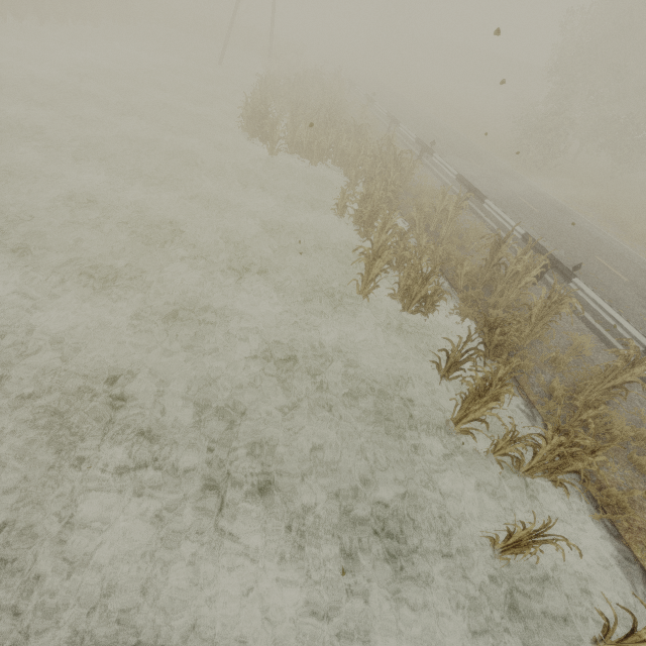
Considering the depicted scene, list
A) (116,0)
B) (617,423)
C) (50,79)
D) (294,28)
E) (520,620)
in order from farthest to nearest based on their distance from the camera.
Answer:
(294,28) > (116,0) > (50,79) > (617,423) > (520,620)

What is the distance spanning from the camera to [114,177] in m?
10.4

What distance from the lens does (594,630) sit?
4539 mm

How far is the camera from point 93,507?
168 inches

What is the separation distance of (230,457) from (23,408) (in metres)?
3.22

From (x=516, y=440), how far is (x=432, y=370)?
7.83ft

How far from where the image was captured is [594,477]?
587 cm

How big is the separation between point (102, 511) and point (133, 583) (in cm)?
100

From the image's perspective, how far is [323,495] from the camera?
5020 millimetres

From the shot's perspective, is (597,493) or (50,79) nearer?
(597,493)

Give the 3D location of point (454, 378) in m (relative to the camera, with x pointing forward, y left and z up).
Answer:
(6.71, -2.74, -1.14)

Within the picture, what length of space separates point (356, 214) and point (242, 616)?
10144 mm

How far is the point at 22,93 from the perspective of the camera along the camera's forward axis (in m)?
13.2

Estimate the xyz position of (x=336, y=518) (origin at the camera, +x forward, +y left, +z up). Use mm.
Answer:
(4824, -204, -2917)

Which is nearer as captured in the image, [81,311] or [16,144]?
[81,311]

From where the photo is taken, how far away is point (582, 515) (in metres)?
5.59

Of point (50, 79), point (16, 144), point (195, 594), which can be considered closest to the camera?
point (195, 594)

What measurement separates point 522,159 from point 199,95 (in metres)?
21.1

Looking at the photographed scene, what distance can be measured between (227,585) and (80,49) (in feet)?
94.9

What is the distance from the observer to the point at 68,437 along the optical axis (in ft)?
15.7

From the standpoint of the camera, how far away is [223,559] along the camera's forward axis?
13.7ft

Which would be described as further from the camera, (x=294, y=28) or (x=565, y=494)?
(x=294, y=28)
